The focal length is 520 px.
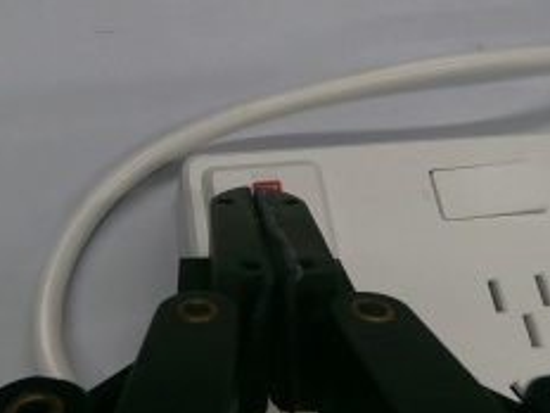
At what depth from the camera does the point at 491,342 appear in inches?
4.81

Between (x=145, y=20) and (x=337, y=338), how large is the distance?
0.132m

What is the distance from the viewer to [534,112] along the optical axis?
7.20 inches

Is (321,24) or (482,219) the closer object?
(482,219)

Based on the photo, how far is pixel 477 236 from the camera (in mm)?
131

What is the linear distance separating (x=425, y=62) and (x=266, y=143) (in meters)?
0.049

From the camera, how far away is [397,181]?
0.132 m

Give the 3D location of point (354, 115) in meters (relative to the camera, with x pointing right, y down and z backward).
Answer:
(0.025, -0.029, -0.168)

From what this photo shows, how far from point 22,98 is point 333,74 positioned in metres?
0.097

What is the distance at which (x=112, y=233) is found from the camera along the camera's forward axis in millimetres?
137

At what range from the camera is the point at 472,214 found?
0.437ft

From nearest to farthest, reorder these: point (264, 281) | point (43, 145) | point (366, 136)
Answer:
point (264, 281)
point (43, 145)
point (366, 136)

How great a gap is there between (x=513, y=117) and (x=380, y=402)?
0.147 m

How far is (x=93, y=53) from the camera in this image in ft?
0.516

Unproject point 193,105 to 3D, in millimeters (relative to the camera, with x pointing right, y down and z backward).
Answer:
(-25, -31, -157)

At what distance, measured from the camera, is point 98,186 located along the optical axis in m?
0.134

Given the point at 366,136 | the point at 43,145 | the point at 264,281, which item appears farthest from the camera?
the point at 366,136

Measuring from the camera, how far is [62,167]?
5.57 inches

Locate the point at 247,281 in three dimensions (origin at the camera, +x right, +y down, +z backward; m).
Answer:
(-0.004, 0.012, -0.079)

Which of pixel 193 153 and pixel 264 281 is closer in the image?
pixel 264 281

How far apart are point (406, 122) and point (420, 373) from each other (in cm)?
12.0

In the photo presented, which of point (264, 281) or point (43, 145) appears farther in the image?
point (43, 145)

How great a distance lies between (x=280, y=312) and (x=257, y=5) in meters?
0.128
